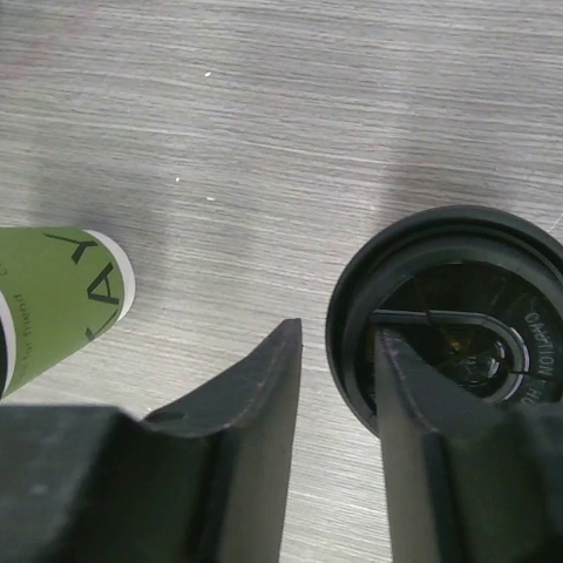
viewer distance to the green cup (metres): 0.20
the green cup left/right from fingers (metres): 0.13 left
